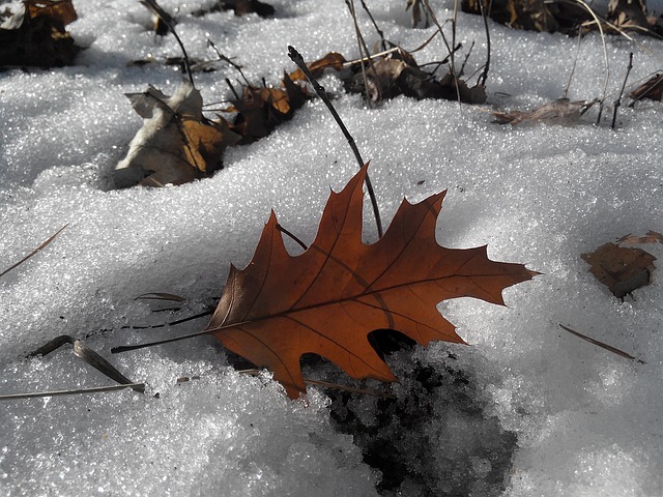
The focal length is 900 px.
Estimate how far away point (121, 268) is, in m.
0.397
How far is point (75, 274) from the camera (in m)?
0.393
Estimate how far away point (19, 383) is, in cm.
35.8
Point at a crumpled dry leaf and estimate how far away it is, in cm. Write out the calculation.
Location: (173, 140)
Endpoints: (116, 179), (222, 119)
Size in the image = √((222 − 116)² + (179 − 119)²) = 122 px
Actual size ≈ 6.8 cm
Distance from the camera = focal length × actual size / size in the image = 900 × 6.8 / 122 = 50.2 cm
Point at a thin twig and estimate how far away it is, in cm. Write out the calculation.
Location: (342, 126)
Endpoints: (288, 46), (381, 236)
Size in the image = √((381 − 288)² + (236 − 46)²) = 212 px
Actual size ≈ 8.1 cm
Distance from the camera = focal length × actual size / size in the image = 900 × 8.1 / 212 = 34.4 cm
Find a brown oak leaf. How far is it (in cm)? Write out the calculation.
Location: (352, 290)
Endpoints: (209, 327), (523, 265)
Size in the image = √((523 − 209)² + (327 − 265)²) = 320 px
Actual size ≈ 12.6 cm
Distance from the camera = focal length × actual size / size in the image = 900 × 12.6 / 320 = 35.4 cm
